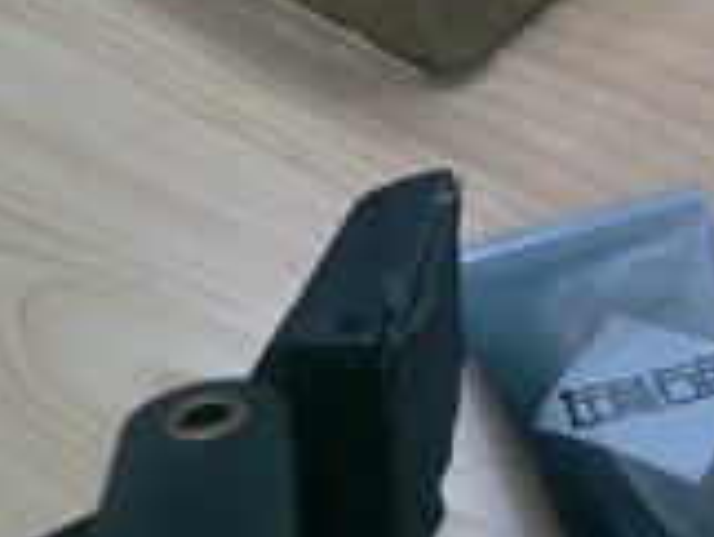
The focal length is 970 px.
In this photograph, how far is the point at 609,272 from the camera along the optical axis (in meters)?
0.176

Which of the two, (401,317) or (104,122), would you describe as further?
(104,122)

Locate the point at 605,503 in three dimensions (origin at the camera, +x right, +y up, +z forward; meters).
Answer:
(0.036, -0.034, 0.139)

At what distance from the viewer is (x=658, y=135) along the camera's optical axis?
20.7 centimetres

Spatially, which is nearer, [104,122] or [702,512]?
[702,512]

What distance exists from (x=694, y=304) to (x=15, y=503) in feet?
0.425

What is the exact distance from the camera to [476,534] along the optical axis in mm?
169

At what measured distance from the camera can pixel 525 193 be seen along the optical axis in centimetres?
20.8

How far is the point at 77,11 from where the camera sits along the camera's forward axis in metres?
0.286

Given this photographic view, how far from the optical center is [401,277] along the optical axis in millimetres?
81

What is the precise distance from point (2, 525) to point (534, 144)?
0.127m

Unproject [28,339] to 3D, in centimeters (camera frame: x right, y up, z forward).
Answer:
(-6.5, -1.4, 22.1)

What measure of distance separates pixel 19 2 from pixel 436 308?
24.4cm

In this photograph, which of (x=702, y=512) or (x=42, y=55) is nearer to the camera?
(x=702, y=512)

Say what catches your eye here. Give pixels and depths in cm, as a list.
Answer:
- dark tube [680, 437]: 14.1 cm

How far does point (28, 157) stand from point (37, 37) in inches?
1.83

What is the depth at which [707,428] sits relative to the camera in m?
0.141

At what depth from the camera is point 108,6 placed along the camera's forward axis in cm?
28.4
